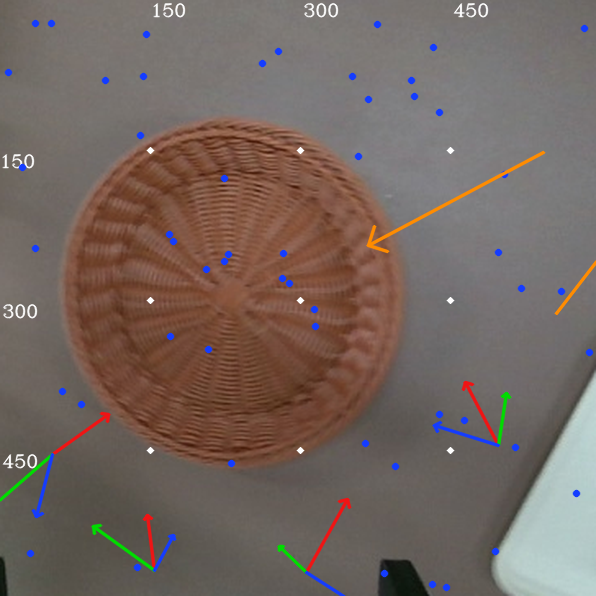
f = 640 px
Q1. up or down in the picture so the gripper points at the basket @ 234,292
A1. up

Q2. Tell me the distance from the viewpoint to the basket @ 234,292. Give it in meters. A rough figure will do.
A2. 0.58

